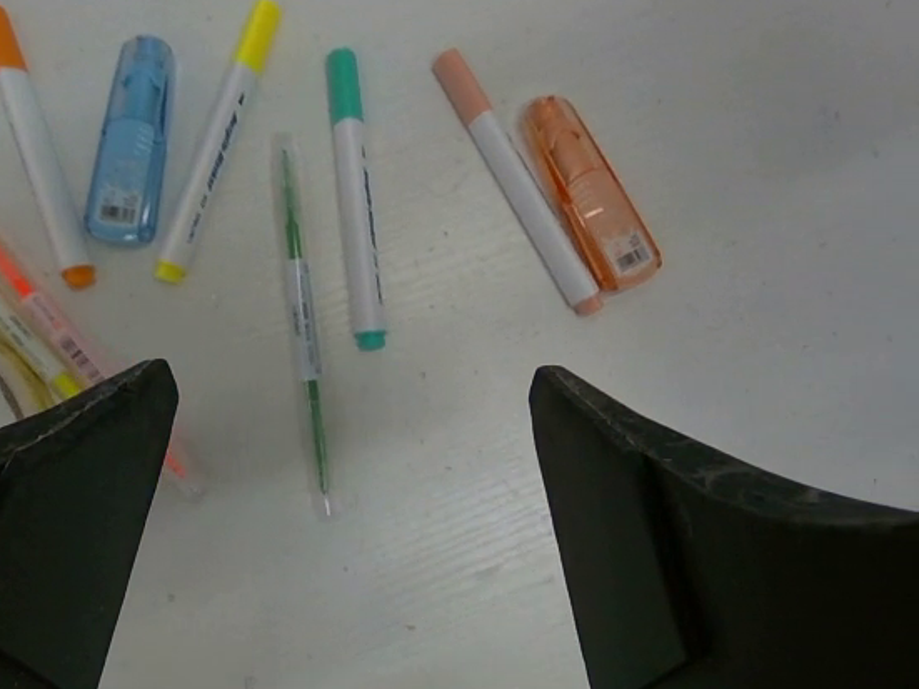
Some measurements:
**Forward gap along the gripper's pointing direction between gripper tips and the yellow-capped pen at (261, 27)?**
About 6.9 in

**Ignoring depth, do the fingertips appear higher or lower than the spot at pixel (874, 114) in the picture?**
Lower

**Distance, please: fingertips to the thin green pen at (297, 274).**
About 4.6 in

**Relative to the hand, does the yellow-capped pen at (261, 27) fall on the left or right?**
Left

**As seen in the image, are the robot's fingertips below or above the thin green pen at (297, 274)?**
Below

